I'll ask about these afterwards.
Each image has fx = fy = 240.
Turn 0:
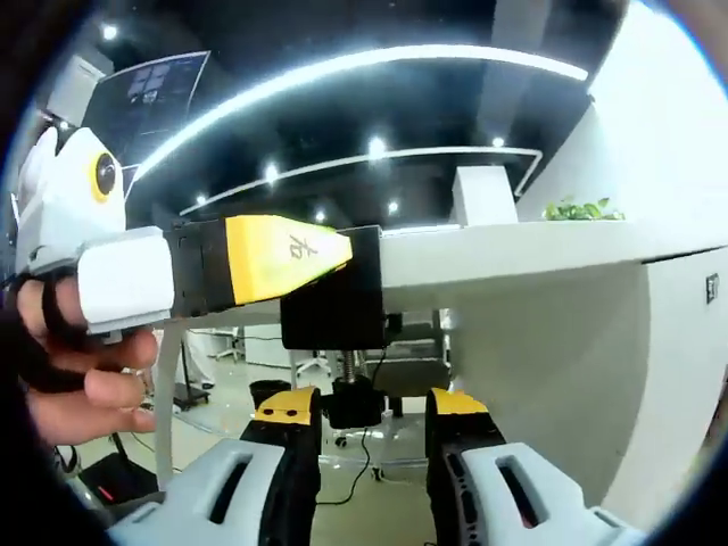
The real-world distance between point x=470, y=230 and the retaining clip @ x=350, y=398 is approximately 0.3 ft.
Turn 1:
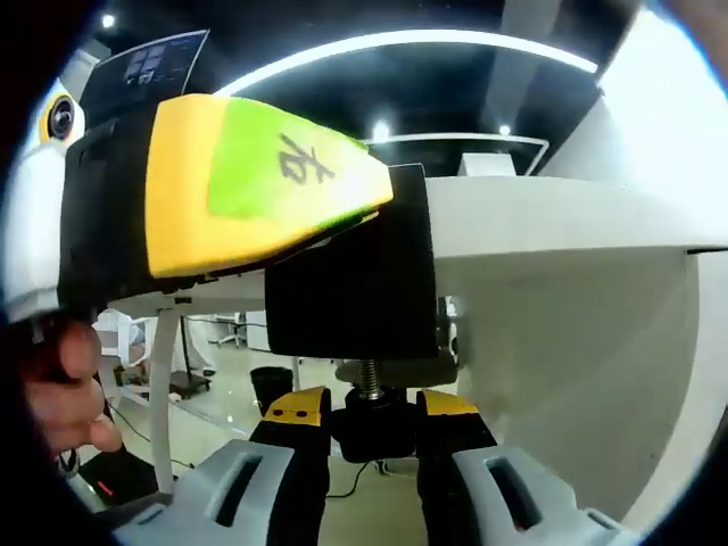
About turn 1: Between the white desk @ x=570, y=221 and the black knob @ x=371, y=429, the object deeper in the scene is the black knob.
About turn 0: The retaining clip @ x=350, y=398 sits 0.4 ft from the camera.
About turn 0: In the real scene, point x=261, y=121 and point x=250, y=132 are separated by 0.8 ft, point to point.
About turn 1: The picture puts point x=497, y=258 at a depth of 0.2 ft.
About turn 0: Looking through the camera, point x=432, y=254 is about 0.3 ft away.
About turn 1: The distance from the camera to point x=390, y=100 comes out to 7.6 ft.
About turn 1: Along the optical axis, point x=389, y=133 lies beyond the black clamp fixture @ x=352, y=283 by 9.4 ft.
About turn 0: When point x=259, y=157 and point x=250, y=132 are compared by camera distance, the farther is point x=259, y=157.
